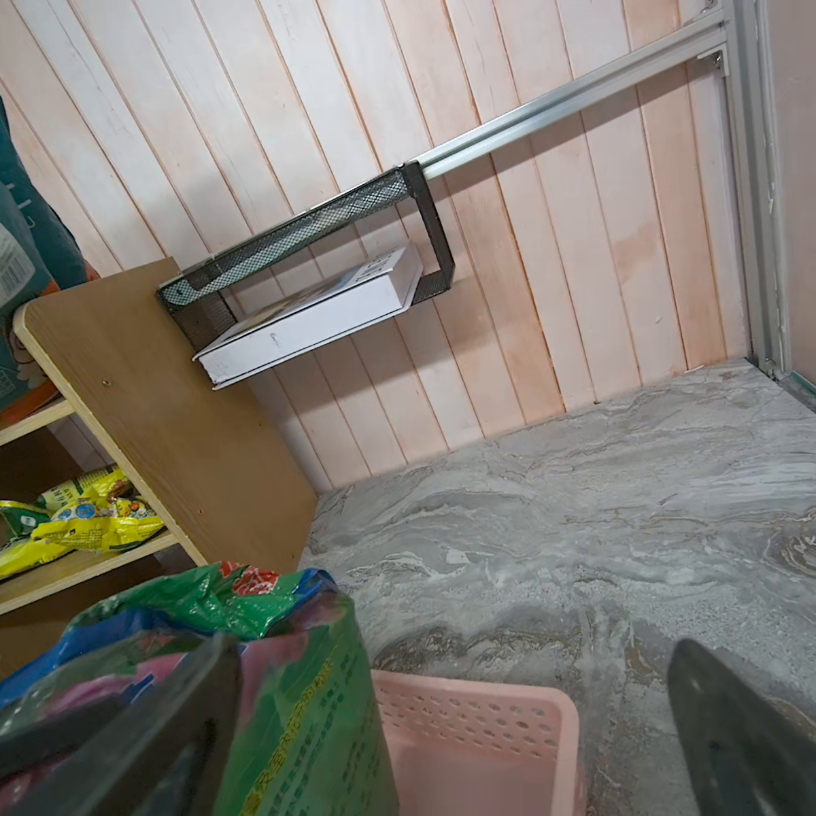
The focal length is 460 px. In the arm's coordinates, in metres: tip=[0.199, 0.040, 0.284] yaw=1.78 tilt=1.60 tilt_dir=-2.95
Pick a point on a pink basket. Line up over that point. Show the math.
Pink basket: pixel (481, 740)
Where the gripper would land: below the image
Error right in the image: about -0.084 m
Error up in the image: about 0.138 m
Image right, in the arm's axes = (cos(yaw), sin(yaw)) = (cos(1.78), sin(1.78)) = (-0.208, 0.978)
Image up, in the arm's axes = (-sin(yaw), cos(yaw)) = (-0.978, -0.208)
Move = error right * image right + error up * image up = -0.084 * (-0.208, 0.978) + 0.138 * (-0.978, -0.208) = (-0.117, -0.111) m
Goal = tip + move = (0.199, 0.040) + (-0.117, -0.111) = (0.082, -0.071) m
Length of the move = sqrt((-0.117)^2 + (-0.111)^2) = 0.161 m
Lined up already (within 0.02 m)? 0.161 >= 0.02, so no
